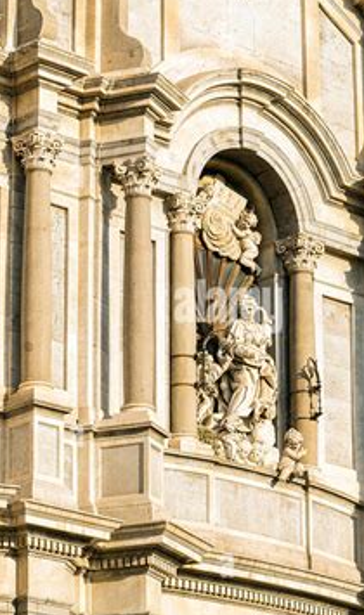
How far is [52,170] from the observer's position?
26310 mm

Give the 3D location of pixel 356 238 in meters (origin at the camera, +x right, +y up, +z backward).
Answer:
(1.74, 0.69, -29.30)

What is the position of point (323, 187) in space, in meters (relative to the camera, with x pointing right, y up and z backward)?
(1.40, 1.18, -29.02)

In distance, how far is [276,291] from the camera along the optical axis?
28729 millimetres

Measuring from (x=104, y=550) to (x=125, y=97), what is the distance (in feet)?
14.1

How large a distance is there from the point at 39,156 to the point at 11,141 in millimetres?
432

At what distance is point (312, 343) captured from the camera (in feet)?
93.1

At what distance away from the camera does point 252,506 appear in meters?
27.2

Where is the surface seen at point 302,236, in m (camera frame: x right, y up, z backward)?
(1.18, 0.69, -28.62)

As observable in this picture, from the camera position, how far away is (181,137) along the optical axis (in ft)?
91.5

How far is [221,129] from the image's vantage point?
28.3 meters

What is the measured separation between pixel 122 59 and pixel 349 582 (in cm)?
539

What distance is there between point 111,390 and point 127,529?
62.0 inches

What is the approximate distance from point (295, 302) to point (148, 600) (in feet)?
14.1

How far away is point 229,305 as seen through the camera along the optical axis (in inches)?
1123

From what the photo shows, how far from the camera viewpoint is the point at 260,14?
29.1 m

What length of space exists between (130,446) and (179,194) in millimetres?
2827

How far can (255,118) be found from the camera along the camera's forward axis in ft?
93.9
